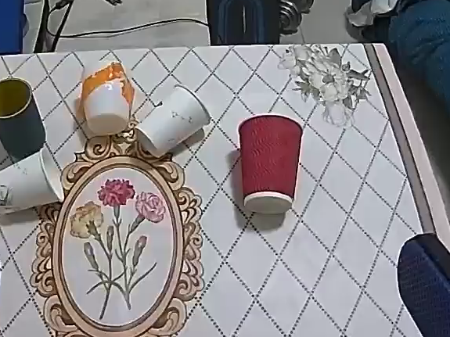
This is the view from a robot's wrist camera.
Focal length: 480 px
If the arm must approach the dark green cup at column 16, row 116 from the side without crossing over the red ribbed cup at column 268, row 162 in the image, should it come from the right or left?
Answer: left
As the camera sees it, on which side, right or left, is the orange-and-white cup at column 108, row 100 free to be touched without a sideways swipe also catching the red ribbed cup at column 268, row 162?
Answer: left
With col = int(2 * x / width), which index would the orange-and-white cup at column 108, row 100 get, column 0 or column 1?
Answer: column 0
